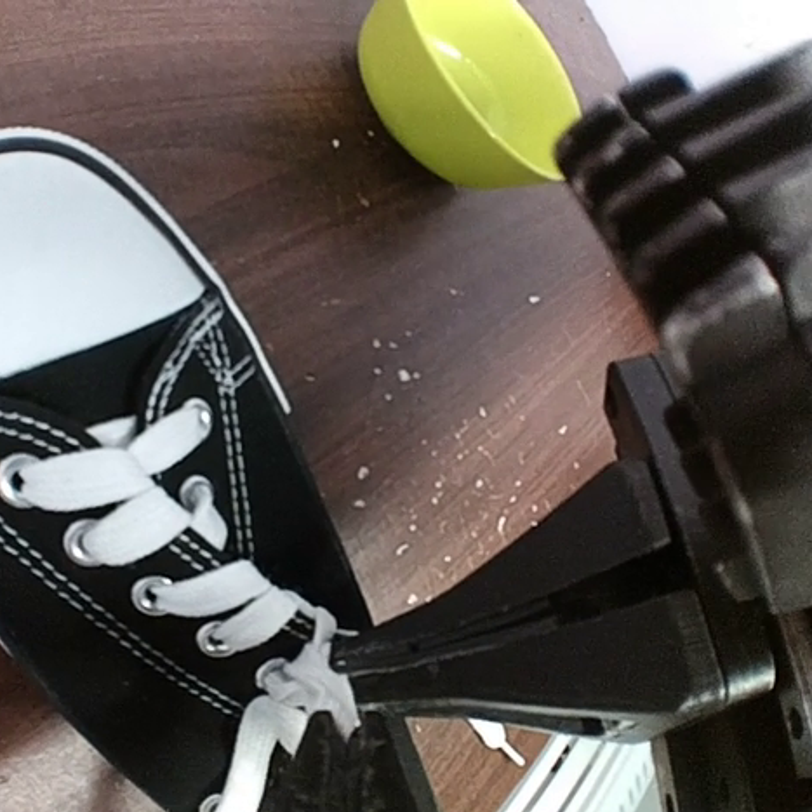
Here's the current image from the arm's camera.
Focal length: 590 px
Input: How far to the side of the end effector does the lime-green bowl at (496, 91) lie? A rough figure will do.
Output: Right: 7 centimetres
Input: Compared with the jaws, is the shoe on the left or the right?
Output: Left
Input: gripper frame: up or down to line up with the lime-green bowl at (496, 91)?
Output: Up
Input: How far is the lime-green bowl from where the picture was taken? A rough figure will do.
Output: 24 centimetres
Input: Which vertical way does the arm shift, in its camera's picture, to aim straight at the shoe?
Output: Up
